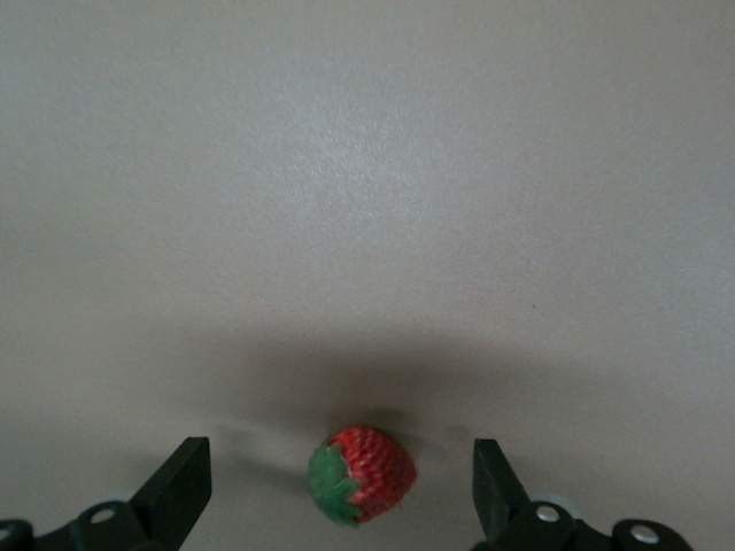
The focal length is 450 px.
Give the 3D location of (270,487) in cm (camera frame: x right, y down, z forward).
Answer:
(-3.9, 8.0, 17.0)

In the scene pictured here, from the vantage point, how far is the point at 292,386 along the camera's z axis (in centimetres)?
16.9

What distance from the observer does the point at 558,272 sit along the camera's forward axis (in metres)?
0.17

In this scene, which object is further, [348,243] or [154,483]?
[348,243]

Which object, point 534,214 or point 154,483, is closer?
point 154,483

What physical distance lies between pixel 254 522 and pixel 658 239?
0.617 feet

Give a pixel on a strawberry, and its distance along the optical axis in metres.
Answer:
[362,473], 0.151 metres

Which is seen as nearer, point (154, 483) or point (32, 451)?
point (154, 483)

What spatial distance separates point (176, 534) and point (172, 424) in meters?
0.05

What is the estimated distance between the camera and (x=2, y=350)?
16.9cm

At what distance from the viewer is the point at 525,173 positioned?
0.542 ft

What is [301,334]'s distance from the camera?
0.552 ft

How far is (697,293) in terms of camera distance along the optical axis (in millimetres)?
166

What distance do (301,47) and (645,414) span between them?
190 millimetres

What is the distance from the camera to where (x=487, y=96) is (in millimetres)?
164

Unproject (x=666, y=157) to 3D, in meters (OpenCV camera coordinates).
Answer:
(0.110, -0.046, 0.165)

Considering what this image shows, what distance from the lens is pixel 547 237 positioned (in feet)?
0.55

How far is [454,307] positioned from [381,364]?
35mm
